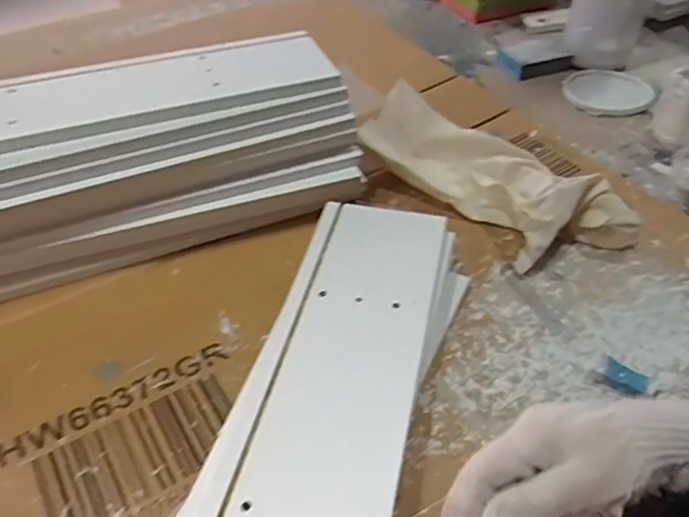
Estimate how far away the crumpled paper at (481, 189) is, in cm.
61.6
